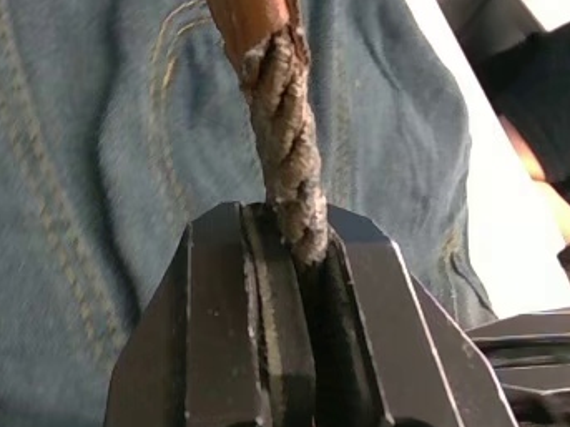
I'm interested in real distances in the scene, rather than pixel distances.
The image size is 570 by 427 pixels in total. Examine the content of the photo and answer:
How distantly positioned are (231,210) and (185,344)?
0.021 metres

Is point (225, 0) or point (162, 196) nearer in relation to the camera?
point (225, 0)

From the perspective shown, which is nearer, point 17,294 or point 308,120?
point 308,120

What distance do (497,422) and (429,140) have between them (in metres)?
0.341

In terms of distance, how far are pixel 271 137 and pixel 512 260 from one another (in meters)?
0.517

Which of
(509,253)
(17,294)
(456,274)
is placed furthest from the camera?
(509,253)

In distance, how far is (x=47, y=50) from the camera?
0.635 ft

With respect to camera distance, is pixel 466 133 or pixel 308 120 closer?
pixel 308 120

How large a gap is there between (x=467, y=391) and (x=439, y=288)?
314 mm

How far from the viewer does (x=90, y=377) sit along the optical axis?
161 mm

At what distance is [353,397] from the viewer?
0.062 metres

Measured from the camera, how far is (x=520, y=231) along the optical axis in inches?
23.80

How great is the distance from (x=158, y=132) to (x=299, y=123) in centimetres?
15.3

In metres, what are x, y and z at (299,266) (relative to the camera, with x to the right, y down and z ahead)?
(0.002, 0.006, 0.074)

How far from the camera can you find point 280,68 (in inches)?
2.63

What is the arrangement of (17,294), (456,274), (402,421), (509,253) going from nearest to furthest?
(402,421)
(17,294)
(456,274)
(509,253)

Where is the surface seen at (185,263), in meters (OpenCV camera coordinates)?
(-0.011, 0.005, 0.070)

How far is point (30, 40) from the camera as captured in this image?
190 mm

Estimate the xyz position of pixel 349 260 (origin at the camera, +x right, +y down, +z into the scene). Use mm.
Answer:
(7, 5, 72)

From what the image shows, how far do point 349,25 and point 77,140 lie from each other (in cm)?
18.8

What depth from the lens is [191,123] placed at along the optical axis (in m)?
0.230

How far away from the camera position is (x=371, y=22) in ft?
1.125

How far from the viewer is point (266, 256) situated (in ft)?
0.242
